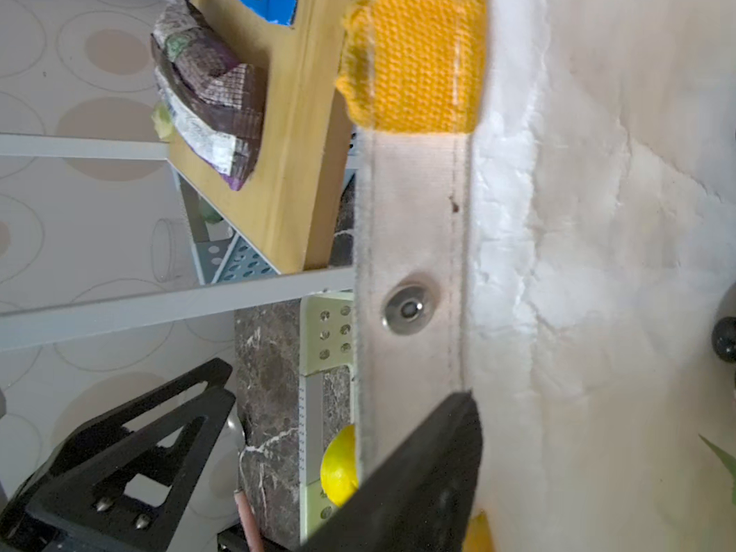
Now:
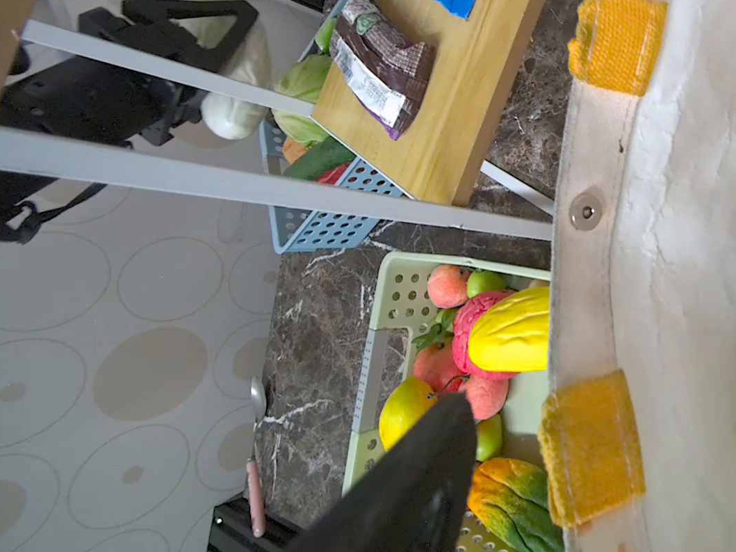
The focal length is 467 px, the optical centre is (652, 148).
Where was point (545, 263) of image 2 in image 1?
hidden
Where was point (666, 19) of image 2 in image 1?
[488, 16]
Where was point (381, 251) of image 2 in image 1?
hidden
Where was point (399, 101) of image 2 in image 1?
[229, 142]
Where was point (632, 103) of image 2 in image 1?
[458, 143]
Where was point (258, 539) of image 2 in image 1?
out of view
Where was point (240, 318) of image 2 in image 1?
[205, 350]
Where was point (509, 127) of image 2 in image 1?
hidden
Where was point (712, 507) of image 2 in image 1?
out of view
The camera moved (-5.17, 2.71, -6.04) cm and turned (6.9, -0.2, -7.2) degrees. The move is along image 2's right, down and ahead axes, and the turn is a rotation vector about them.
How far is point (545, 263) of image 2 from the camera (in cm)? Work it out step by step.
Match in image 1: hidden, so can't triangulate
Depth by eye ~ 43.5 cm
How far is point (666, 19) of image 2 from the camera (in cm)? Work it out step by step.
Match in image 1: (488, 16)
Lens distortion: small, but non-square pixels can throw off triangulation
Depth by eye ~ 21.1 cm
